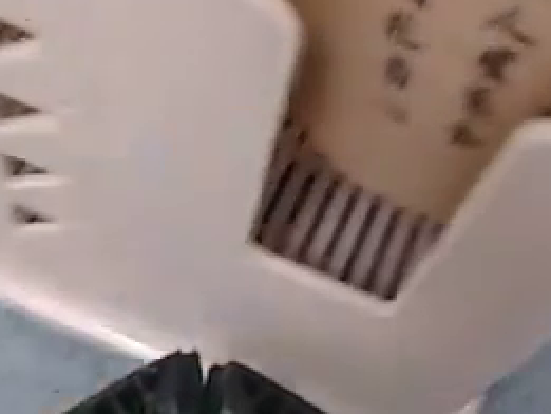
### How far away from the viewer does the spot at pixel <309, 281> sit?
The camera is 13.9 cm from the spot at pixel <309, 281>.

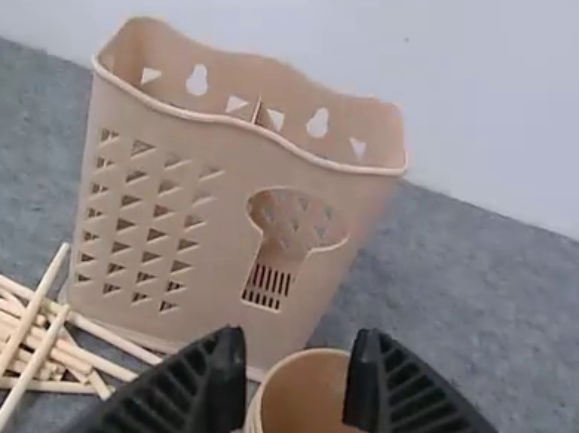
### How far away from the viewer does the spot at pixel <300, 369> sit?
The camera is 28.2 cm from the spot at pixel <300, 369>.

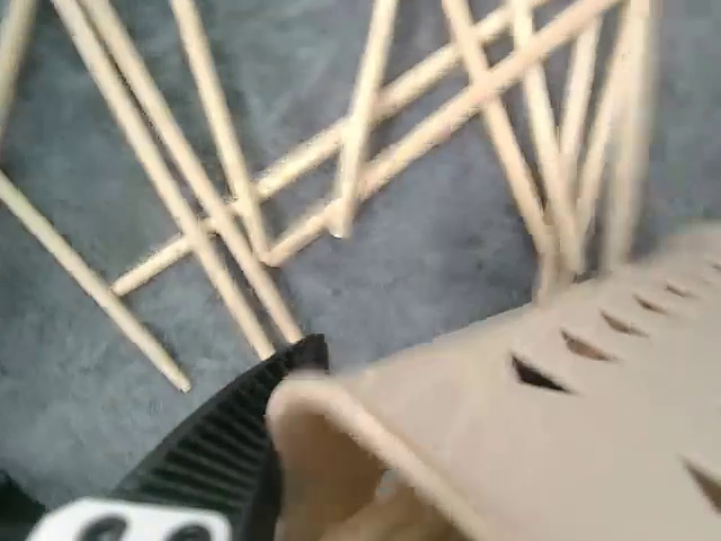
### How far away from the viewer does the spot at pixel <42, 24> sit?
The camera is 14.5 cm from the spot at pixel <42, 24>.

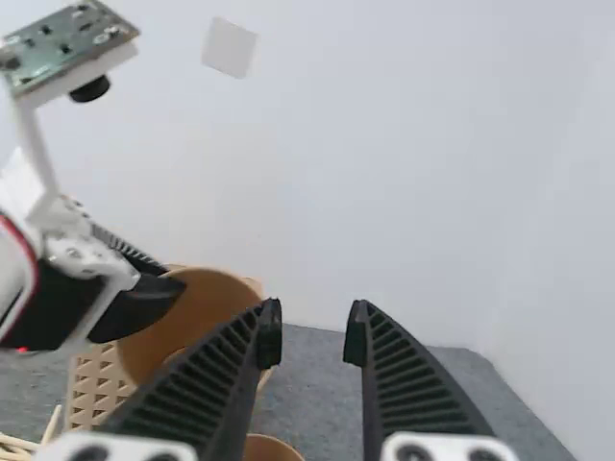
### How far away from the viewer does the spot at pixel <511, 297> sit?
The camera is 73.1 cm from the spot at pixel <511, 297>.

